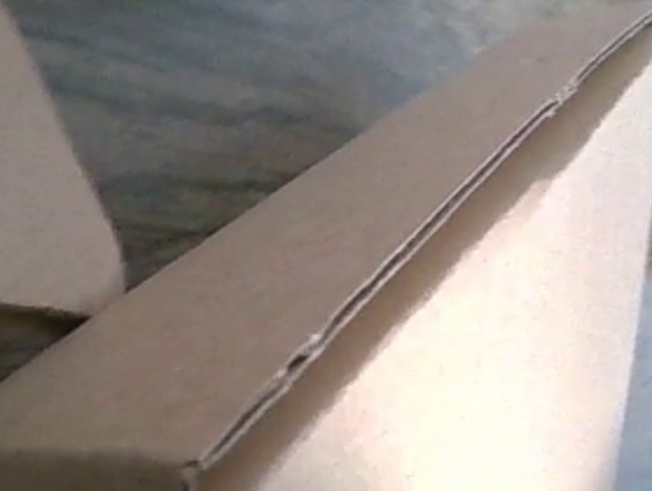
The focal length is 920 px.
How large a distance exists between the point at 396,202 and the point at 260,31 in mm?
85

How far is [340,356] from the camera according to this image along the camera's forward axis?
77 millimetres

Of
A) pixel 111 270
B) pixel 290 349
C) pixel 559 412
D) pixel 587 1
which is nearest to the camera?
pixel 290 349

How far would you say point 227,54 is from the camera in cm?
17.2

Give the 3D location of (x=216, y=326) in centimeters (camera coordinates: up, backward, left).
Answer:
(-0.7, -8.2, 1.0)

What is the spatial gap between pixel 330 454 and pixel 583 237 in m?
0.093

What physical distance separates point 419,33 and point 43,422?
0.199m

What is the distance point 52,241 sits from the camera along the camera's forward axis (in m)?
0.093

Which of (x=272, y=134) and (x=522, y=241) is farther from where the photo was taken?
(x=272, y=134)

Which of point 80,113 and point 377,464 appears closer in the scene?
point 377,464

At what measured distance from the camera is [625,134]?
0.574 ft

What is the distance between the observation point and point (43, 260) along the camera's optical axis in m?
0.090

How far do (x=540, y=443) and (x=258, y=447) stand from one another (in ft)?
0.312

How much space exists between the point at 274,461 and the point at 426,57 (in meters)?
0.200

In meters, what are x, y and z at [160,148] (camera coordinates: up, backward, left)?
(0.016, -0.152, 0.027)

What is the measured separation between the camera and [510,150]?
0.128 m

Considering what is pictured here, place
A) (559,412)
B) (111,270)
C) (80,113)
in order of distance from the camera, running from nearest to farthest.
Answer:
(111,270), (80,113), (559,412)

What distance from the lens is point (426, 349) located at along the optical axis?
9.1cm

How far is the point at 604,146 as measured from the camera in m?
0.157

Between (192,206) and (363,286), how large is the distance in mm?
78

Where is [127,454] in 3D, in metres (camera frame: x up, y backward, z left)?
(-0.014, -0.061, 0.014)

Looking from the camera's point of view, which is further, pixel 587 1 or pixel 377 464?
pixel 587 1

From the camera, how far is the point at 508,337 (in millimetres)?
120
